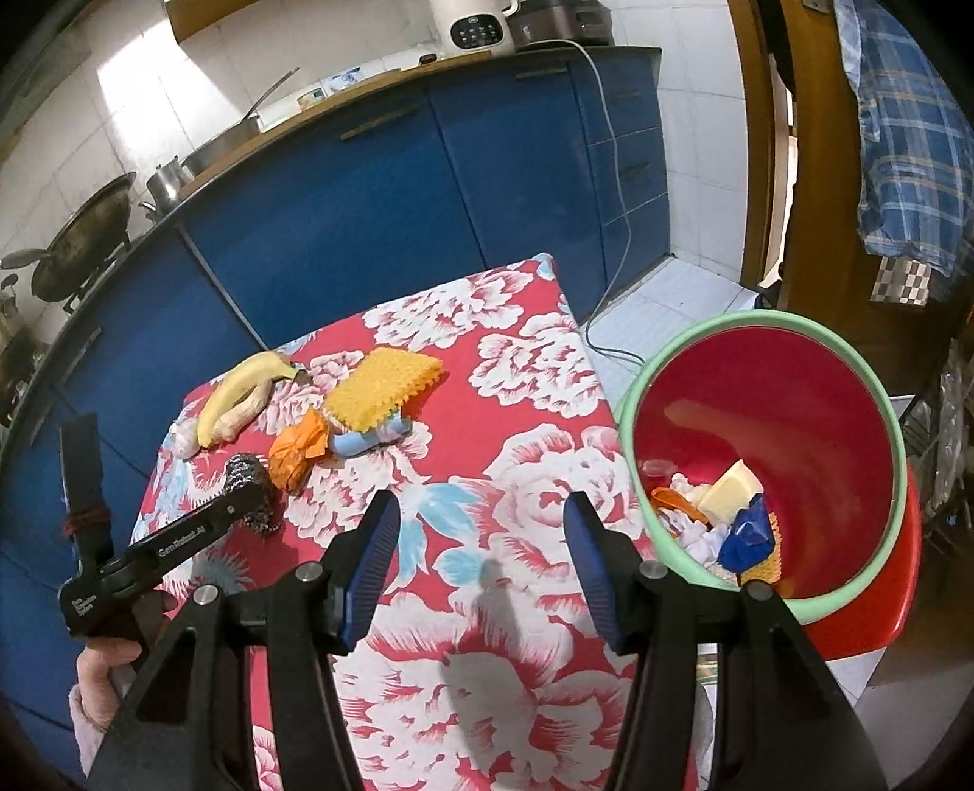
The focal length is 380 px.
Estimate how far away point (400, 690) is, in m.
0.15
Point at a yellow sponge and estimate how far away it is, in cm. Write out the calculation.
Pixel: (387, 377)
Edge pixels: (334, 418), (420, 353)
Size in the image = sqrt((420 - 334)**2 + (418 - 353)**2) = 108 px
True size ~ 8.1 cm
Depth = focal length * true size / size in the image = 380 * 8.1 / 108 = 28.5 cm
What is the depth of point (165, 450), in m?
0.38
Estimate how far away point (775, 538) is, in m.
0.31
